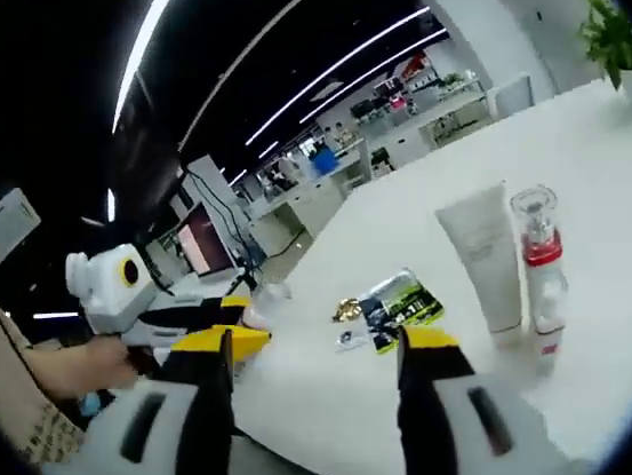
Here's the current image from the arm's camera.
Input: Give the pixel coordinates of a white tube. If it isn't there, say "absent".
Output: [485, 259]
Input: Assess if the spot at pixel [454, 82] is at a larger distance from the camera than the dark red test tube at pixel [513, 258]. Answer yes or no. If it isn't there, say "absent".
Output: absent
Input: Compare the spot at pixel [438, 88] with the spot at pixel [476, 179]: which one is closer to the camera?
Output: the spot at pixel [476, 179]
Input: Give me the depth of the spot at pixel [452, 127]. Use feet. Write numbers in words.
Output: twelve feet
